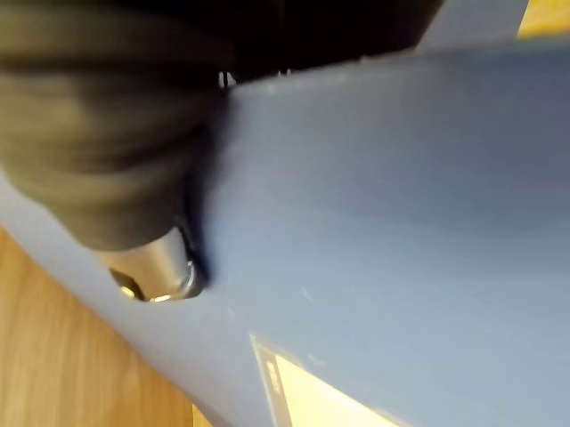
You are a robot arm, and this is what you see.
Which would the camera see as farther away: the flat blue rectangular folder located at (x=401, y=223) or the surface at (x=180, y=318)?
surface at (x=180, y=318)
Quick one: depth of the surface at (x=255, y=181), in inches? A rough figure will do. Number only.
3
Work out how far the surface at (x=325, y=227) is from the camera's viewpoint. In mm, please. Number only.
63
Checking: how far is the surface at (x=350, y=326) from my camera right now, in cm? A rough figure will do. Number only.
7
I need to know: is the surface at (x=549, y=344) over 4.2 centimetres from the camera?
Yes
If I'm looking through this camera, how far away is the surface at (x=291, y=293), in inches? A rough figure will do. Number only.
3
